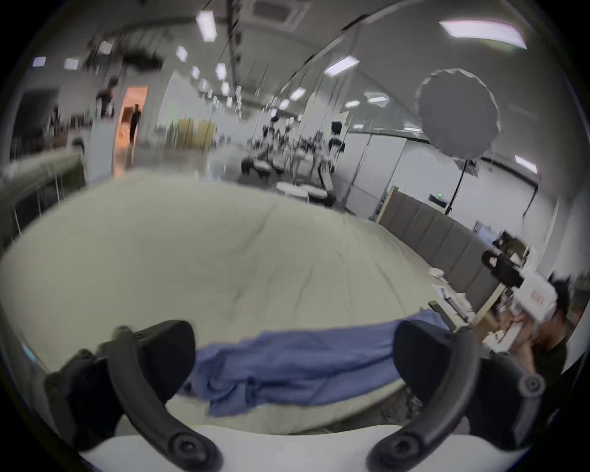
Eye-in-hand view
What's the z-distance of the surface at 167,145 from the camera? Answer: Roughly 508.2 centimeters.
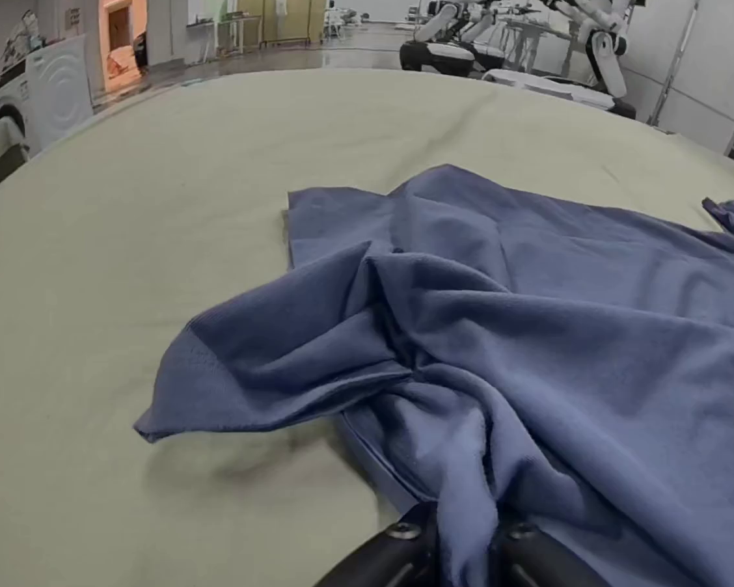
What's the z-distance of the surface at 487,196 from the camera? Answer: Roughly 24.4 centimeters.
